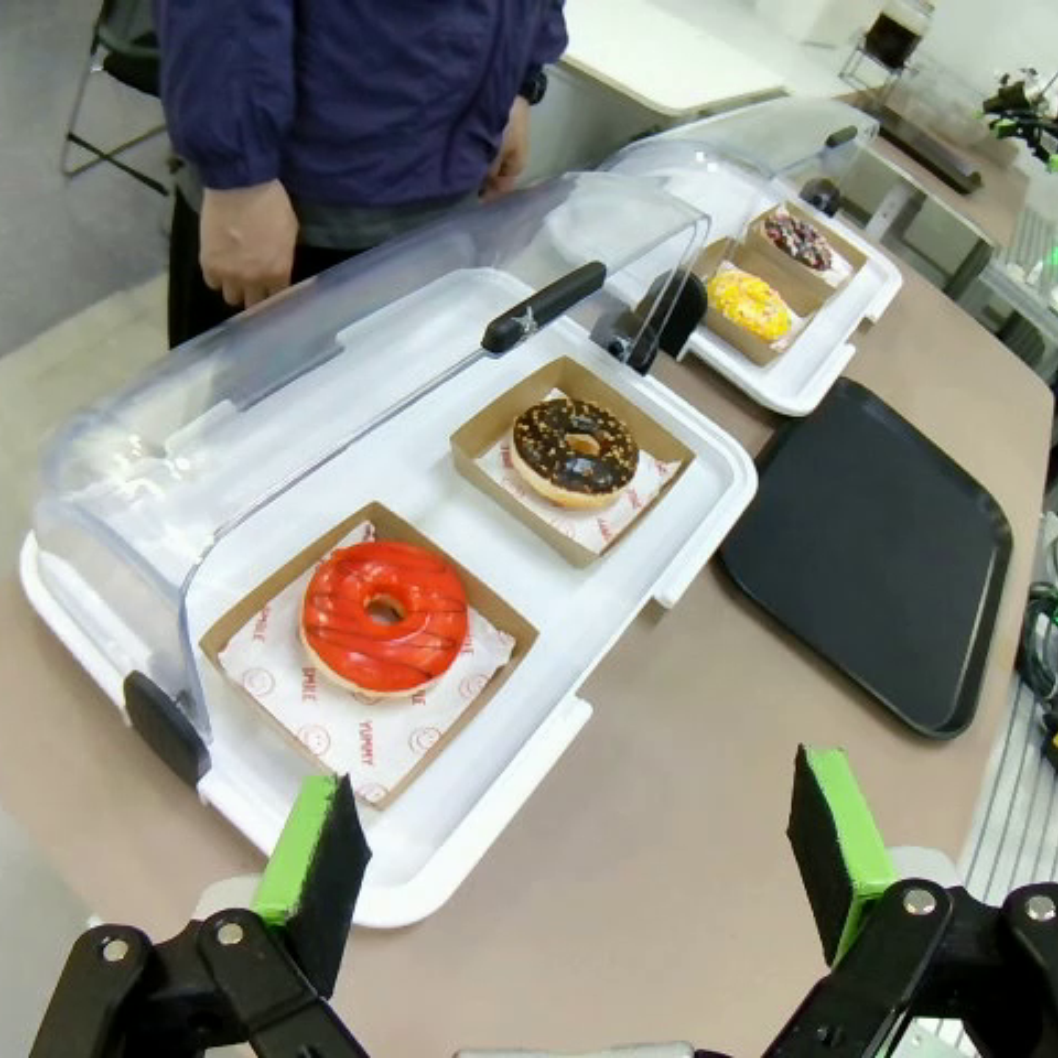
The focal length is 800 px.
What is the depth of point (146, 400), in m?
0.33
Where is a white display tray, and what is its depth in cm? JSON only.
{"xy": [435, 832], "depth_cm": 40.1}
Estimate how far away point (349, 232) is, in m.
0.73
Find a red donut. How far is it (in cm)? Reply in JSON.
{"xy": [386, 605], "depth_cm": 44.2}
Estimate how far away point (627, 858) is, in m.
0.43
